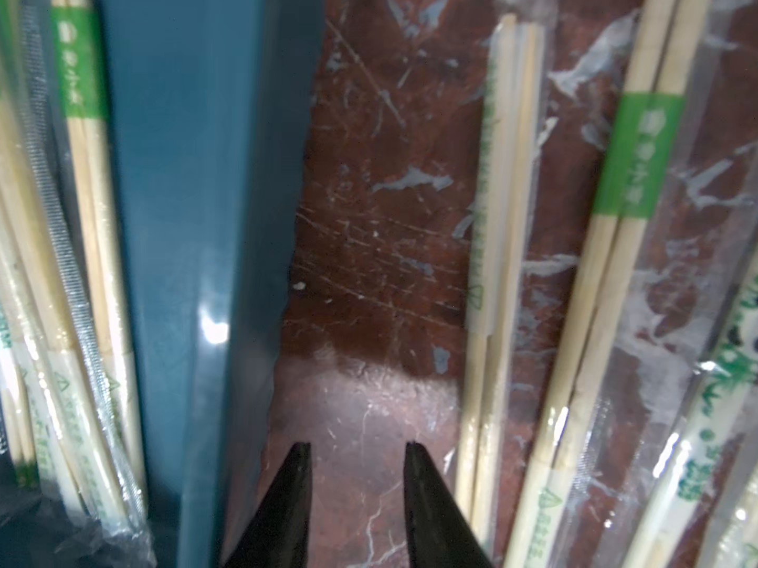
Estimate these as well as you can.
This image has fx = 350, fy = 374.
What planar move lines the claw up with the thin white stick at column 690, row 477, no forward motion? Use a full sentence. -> Centering the claw on the thin white stick at column 690, row 477 means moving it 9.7 centimeters right and 1.3 centimeters down.
